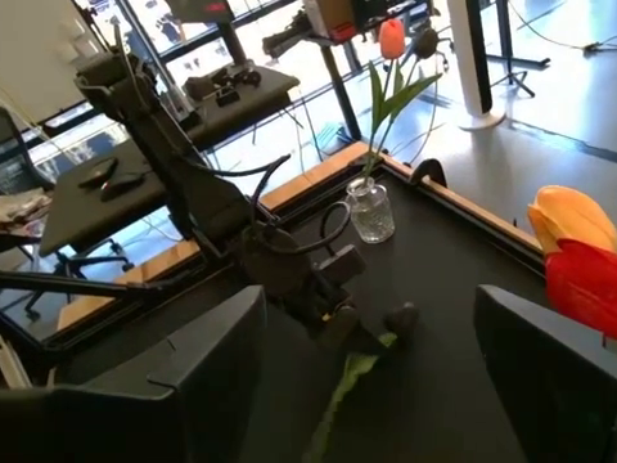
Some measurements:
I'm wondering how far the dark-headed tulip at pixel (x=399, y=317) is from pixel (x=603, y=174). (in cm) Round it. 183 cm
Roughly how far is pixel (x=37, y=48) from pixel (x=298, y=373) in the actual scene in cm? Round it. 298 cm
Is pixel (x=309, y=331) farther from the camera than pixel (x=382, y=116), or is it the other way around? pixel (x=382, y=116)
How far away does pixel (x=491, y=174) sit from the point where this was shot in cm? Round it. 212 cm
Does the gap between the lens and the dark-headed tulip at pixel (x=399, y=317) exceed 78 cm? no
